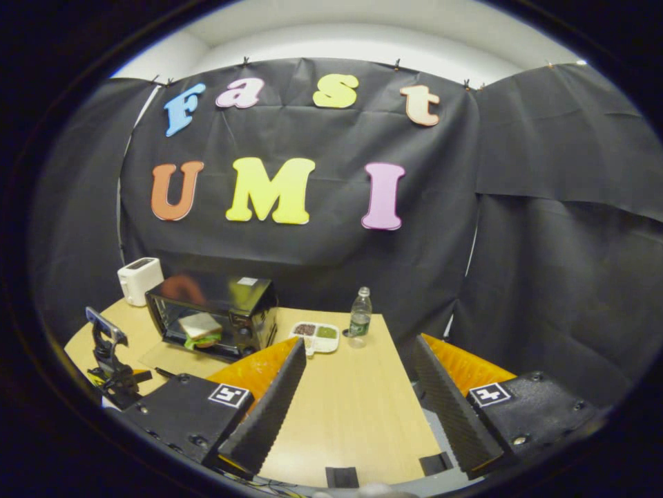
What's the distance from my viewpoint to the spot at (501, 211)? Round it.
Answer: 0.69 m
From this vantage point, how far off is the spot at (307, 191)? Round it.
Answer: 0.84 m
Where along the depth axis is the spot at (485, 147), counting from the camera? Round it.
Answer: 0.74 m
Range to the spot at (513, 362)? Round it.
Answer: 0.49 m
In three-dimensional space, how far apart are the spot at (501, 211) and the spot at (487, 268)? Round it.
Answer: 0.27 m
